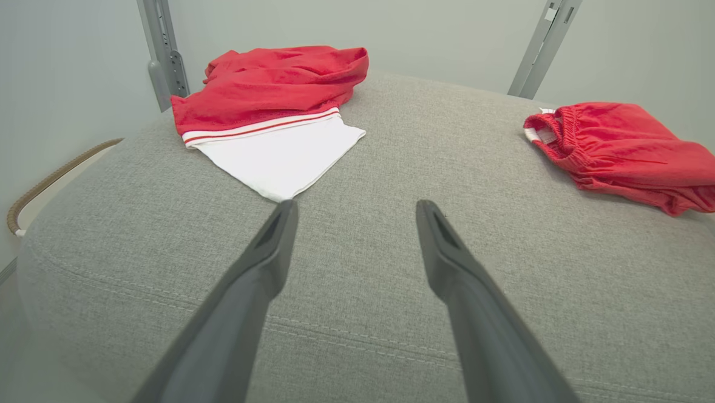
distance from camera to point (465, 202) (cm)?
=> 27.1 centimetres.
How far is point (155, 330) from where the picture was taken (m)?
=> 0.204 metres.
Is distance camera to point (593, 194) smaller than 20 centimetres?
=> No.
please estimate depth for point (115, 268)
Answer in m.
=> 0.205 metres.
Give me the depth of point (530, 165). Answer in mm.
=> 323 millimetres.
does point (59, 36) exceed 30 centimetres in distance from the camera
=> Yes.
